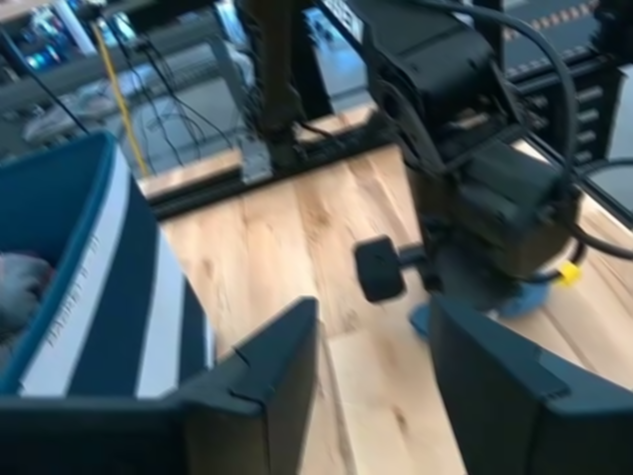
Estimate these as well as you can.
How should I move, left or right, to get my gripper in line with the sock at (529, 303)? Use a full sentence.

Relative to the end effector, the sock at (529, 303) falls on the right.

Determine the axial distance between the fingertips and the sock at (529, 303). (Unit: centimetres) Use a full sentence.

Ignoring sideways offset, the sock at (529, 303) is ahead of the fingertips along the tool axis by 29.6 centimetres.

